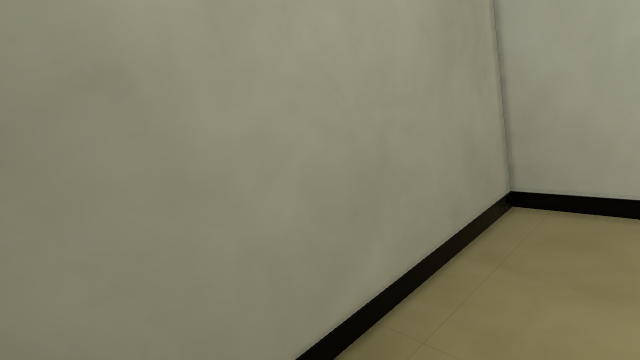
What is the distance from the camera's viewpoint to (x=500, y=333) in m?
1.172

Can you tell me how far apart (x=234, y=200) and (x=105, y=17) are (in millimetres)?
486

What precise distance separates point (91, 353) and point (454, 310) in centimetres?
110.2

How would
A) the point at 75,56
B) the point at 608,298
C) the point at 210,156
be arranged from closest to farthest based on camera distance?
the point at 75,56
the point at 210,156
the point at 608,298

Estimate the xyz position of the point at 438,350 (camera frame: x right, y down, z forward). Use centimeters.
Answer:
(36.7, 52.8, 115.9)

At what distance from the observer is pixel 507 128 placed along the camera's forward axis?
6.396 ft

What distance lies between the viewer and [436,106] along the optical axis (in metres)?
1.543

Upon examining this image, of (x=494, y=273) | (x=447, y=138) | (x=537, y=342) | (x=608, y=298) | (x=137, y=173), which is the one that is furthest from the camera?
(x=447, y=138)

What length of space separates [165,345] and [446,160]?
1.261m

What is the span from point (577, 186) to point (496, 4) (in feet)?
3.140

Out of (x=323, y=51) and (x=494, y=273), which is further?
(x=494, y=273)

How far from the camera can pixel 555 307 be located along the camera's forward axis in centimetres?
123.1

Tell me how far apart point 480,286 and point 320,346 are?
2.196ft

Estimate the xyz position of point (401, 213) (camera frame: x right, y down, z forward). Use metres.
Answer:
(0.311, 0.128, 1.428)

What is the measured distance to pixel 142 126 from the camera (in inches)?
32.11

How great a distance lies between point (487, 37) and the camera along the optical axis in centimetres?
179.1

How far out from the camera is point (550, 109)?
177.4 centimetres

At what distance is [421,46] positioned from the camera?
145.5 cm

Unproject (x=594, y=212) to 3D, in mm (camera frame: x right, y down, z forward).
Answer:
(1296, 153, 1766)

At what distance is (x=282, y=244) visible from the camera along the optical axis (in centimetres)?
107.4

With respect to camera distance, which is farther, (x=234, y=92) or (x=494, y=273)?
(x=494, y=273)

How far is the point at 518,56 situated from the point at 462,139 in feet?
1.737

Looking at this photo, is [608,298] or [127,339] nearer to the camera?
[127,339]
